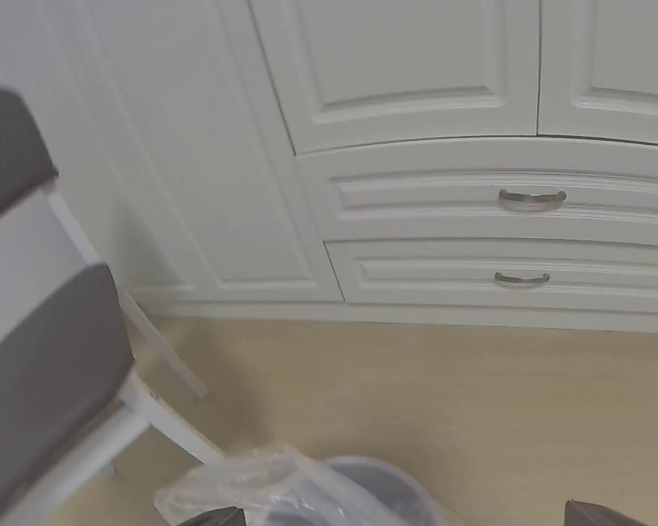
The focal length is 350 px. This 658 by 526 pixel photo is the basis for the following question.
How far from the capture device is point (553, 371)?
60.0 centimetres

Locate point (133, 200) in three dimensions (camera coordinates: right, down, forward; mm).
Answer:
(-483, -167, 836)

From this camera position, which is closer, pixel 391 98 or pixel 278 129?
pixel 391 98

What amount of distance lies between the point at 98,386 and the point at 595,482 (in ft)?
2.40

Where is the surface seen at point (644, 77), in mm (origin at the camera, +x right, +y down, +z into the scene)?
(411, -288, 344)

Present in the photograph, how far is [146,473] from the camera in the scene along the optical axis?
0.70 m

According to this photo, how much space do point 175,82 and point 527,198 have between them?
0.64 meters

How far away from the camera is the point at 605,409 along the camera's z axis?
492 millimetres

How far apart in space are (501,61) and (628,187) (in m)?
0.28

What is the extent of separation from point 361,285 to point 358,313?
10.7 centimetres

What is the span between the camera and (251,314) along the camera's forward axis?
3.301 feet

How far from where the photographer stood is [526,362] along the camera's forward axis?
0.64m

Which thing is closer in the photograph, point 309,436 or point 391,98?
point 391,98

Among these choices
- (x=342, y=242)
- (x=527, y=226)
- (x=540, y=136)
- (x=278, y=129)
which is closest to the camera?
(x=540, y=136)

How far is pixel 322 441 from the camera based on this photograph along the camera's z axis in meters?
0.65

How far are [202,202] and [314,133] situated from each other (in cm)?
31.8

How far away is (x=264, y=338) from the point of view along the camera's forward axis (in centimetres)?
94.5

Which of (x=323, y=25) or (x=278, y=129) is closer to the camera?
(x=323, y=25)

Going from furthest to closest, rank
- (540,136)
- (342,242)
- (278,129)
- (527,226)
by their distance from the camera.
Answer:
1. (342,242)
2. (278,129)
3. (527,226)
4. (540,136)

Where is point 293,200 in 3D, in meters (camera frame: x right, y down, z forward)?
(-0.070, -0.123, 0.693)

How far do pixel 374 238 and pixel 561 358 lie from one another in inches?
18.77

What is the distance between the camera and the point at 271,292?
908mm

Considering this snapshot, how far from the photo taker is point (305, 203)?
2.258 feet
